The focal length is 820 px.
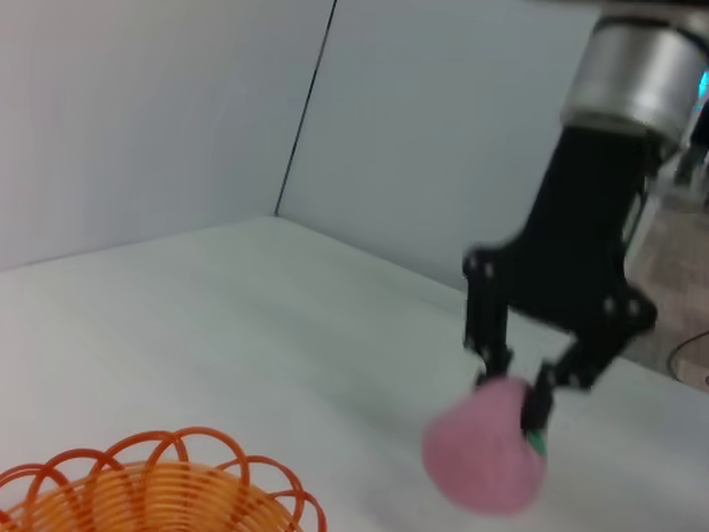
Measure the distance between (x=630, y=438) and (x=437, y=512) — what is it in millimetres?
244

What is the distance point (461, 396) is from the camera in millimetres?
613

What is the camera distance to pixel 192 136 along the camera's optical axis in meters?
0.726

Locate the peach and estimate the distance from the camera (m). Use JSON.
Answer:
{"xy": [485, 445], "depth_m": 0.374}

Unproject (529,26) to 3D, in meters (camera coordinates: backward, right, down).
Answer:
(-0.813, 0.170, -0.233)

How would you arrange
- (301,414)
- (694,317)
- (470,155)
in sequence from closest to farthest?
(301,414)
(470,155)
(694,317)

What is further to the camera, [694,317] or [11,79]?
[694,317]

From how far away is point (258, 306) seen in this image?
2.167 feet

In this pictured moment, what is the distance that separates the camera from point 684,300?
3195mm

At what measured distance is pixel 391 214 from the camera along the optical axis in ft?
2.946

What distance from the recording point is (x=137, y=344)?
1.760 feet

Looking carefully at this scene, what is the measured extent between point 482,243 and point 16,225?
47.7 cm

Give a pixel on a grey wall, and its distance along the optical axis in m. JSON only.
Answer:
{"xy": [106, 89], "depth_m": 0.603}

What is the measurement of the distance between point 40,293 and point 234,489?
26.7 cm

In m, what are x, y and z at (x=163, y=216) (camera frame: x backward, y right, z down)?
(-0.734, -0.173, -0.044)

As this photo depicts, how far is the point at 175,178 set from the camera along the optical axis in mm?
728

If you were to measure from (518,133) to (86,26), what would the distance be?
17.54 inches

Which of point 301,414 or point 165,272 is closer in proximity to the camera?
point 301,414

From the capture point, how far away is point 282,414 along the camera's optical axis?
1.666 ft
